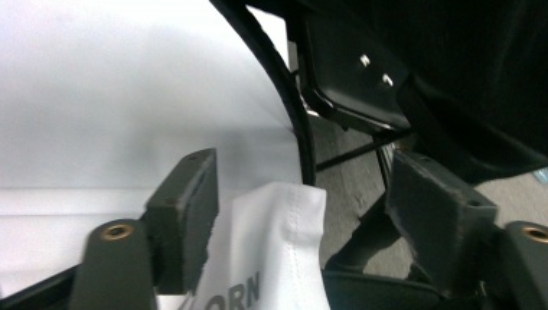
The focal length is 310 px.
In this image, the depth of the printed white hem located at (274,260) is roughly 133 mm.
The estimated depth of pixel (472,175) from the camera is 175 mm.
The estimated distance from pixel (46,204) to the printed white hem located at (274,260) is 92 mm.
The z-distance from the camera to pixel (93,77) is 161 mm.
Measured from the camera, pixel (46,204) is 121 mm away.
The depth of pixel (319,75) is 705 mm.
